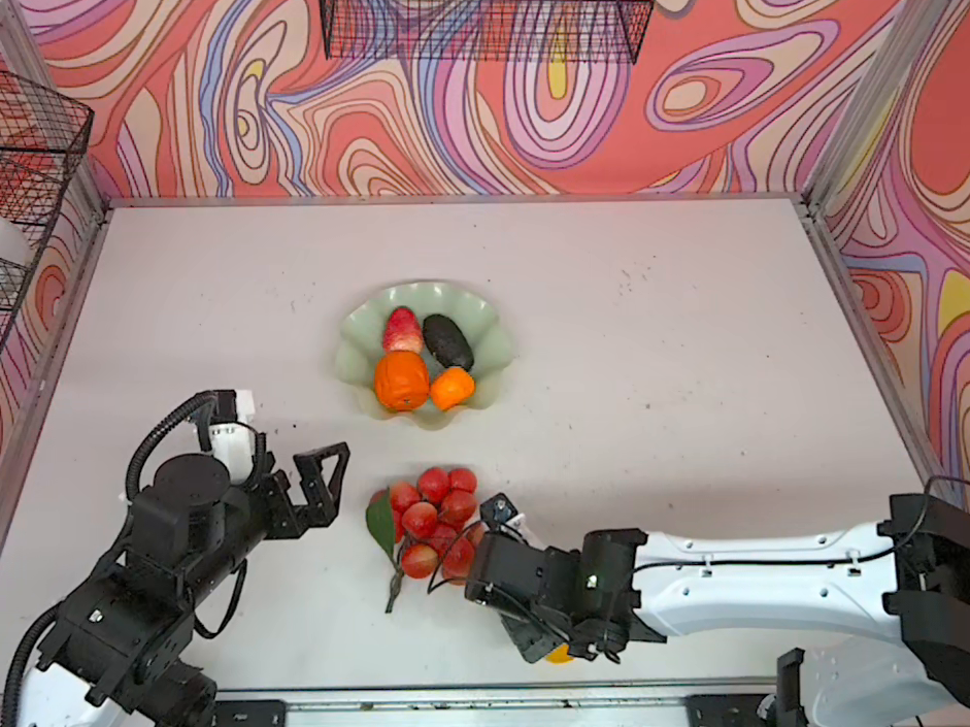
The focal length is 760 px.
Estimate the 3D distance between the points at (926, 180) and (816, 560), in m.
0.752
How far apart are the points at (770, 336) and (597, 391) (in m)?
0.267
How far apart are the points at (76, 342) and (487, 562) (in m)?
0.715
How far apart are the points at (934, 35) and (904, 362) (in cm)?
44.9
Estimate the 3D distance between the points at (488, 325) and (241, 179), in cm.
50.3
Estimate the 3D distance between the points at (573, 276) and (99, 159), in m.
0.769
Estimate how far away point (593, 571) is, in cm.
59.5
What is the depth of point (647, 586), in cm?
55.3
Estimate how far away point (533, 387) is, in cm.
102.4
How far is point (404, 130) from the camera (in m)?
1.182
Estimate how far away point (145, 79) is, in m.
1.105
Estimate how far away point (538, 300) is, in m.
1.105
